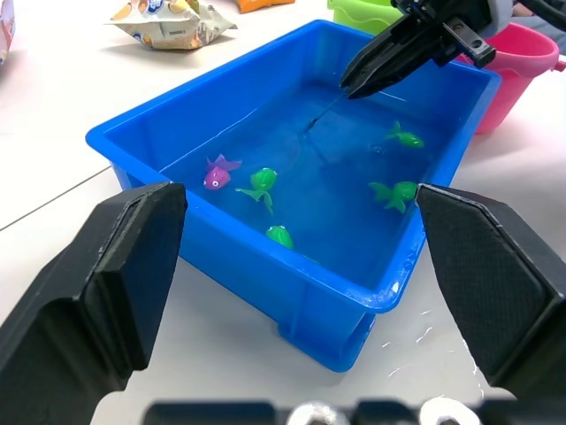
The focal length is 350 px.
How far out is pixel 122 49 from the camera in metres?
0.46

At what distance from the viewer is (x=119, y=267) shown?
0.06 meters

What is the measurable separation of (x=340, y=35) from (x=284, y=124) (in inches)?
4.57

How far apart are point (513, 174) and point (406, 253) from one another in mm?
230

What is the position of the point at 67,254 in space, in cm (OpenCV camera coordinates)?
(-3.7, 0.7, 6.0)

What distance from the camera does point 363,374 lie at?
0.18 m

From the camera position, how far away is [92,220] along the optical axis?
68 millimetres

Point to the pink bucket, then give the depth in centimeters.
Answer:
(521, 62), 27.4 centimeters

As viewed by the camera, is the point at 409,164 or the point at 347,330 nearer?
the point at 347,330

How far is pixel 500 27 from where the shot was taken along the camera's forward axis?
0.754ft

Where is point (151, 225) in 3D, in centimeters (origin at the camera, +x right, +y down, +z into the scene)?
(-2.6, 0.2, 7.1)

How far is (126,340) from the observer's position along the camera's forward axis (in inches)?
2.55

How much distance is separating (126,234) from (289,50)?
31.3 cm

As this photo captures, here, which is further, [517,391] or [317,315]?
[317,315]

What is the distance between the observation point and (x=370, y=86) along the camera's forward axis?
270 mm

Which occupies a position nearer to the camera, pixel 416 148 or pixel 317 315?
pixel 317 315

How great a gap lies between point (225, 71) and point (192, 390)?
21.7 centimetres

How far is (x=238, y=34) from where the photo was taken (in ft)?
1.71
